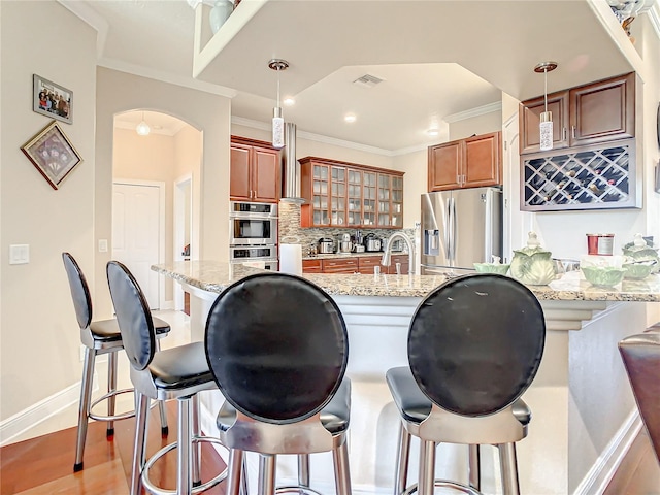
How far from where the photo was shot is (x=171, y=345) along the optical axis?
3.84 meters

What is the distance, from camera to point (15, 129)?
220 centimetres

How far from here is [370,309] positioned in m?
1.40

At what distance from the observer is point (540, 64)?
1.99 m

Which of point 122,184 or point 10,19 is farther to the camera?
point 122,184

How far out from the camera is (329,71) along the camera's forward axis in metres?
1.95

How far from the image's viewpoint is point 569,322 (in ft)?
4.36

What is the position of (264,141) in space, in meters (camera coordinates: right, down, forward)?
(-0.92, -1.48, 5.06)

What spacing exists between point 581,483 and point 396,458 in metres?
0.81

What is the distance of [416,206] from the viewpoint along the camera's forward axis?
6.50 m

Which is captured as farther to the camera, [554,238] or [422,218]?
[422,218]

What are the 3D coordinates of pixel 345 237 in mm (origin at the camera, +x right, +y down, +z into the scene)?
(272, -166, 6148)

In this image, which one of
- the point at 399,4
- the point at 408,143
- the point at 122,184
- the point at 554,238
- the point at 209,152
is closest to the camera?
the point at 399,4

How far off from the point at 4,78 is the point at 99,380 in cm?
231

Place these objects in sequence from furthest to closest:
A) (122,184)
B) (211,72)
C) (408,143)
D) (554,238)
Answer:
(408,143)
(122,184)
(554,238)
(211,72)

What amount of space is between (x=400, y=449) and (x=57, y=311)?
2506 mm

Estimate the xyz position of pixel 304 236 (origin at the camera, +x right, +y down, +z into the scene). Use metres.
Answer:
(-0.40, -0.17, 5.80)

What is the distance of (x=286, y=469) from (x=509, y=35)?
7.09ft

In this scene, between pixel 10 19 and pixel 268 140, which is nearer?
pixel 10 19

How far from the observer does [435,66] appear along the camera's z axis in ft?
11.5

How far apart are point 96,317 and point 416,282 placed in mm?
3510

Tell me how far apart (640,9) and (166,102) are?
3.90 meters

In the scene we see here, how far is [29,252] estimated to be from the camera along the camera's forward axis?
7.52ft
